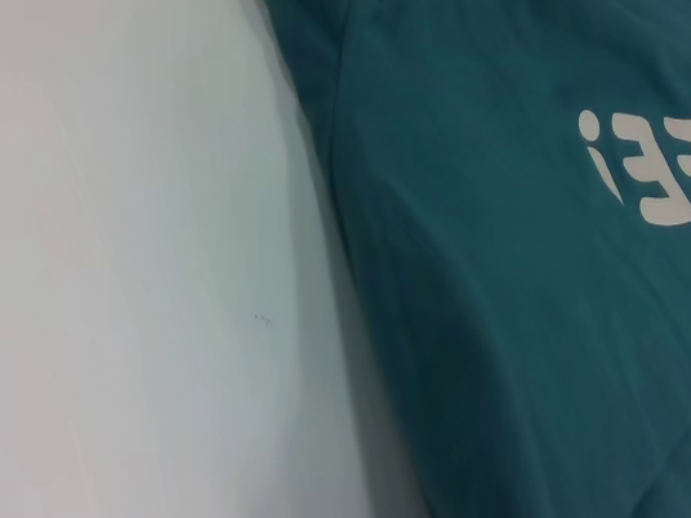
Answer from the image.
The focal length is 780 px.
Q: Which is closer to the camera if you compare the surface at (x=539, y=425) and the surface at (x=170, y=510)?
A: surface at (x=170, y=510)
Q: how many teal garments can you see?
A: there's just one.
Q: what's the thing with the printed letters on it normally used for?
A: it looks like a shirt, so it's for wearing on your upper body.
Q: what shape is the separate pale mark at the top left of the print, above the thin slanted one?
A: it's a rounded oval, like a dot.
